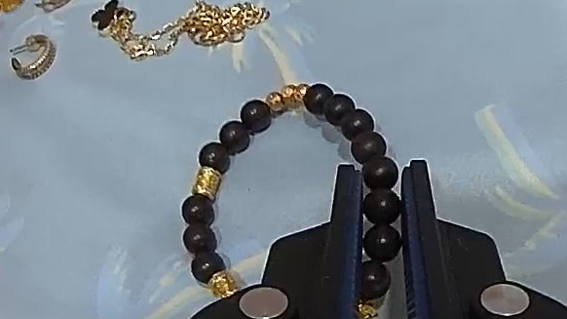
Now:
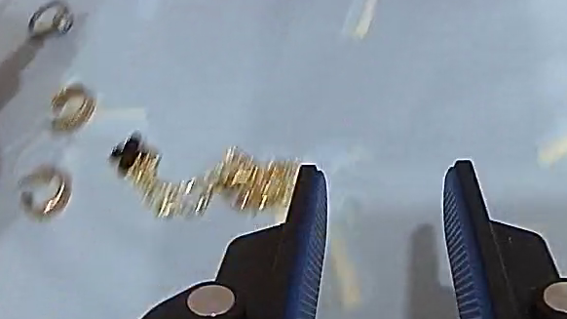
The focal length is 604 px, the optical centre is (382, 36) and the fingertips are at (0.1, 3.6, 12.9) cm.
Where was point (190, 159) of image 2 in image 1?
[161, 14]
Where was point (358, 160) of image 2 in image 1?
out of view
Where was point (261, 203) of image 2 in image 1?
[221, 39]
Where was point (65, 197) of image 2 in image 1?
[50, 58]
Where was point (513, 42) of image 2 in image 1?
out of view
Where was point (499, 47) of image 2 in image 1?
out of view
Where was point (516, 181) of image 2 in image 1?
[450, 3]
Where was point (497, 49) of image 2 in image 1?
out of view
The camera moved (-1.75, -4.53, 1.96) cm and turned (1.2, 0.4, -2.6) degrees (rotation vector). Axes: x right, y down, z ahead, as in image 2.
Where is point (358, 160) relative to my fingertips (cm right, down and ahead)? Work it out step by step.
In image 1: out of view, so can't triangulate
Estimated depth: about 17.1 cm
Right of the camera = (x - centre x) * depth / focal length = (358 - 382) * 17.1 / 604 = -0.7 cm
Down from the camera = (y - centre y) * depth / focal length = (160 - 36) * 17.1 / 604 = 3.5 cm
Offset = (right, down, depth) - fingertips = (-0.7, 3.5, 17.1) - (0.1, 3.6, 12.9) = (-0.8, -0.1, 4.2) cm
Between the fingers? no
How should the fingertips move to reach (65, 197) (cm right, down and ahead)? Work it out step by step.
In image 1: (50, 58)
Lens distortion: too large to triangulate
Estimated depth: about 16.9 cm
Right of the camera: about -10.1 cm
Down from the camera: about 5.1 cm
Offset = (right, down, depth) - fingertips = (-10.1, 5.1, 16.9) - (0.1, 3.6, 12.9) = (-10.2, 1.5, 4.0) cm
Between the fingers? no
